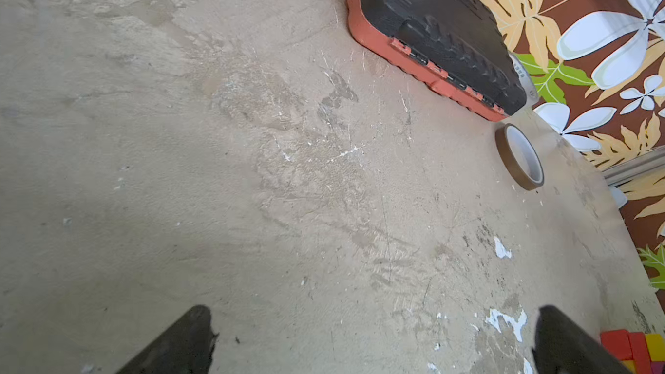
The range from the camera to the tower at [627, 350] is 371 millimeters.
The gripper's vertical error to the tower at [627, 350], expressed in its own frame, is 278 millimeters down.
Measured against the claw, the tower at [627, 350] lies right.
